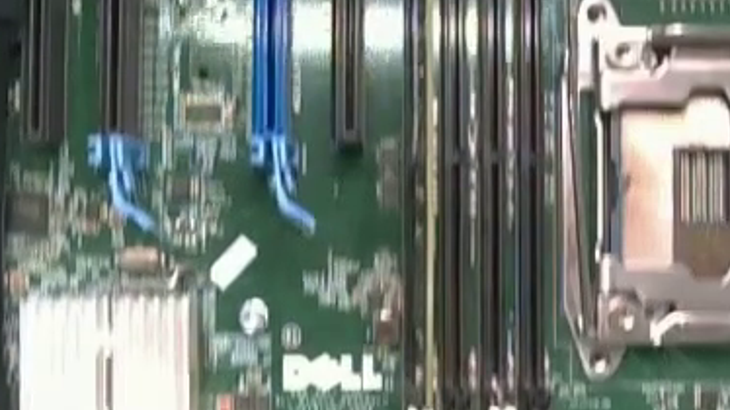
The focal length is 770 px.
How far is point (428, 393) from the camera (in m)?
0.200
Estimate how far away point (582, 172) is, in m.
0.207
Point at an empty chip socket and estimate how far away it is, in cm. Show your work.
Position in the image: (703, 190)
Edges: (701, 27), (704, 345)
Apparent size = √((704 - 701)² + (345 - 27)²) = 318 px
True size ≈ 8.5 cm
Depth = focal length × true size / apparent size = 770 × 8.5 / 318 = 20.6 cm
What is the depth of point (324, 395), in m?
0.206
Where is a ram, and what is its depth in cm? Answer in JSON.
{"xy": [430, 141], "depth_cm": 20.6}
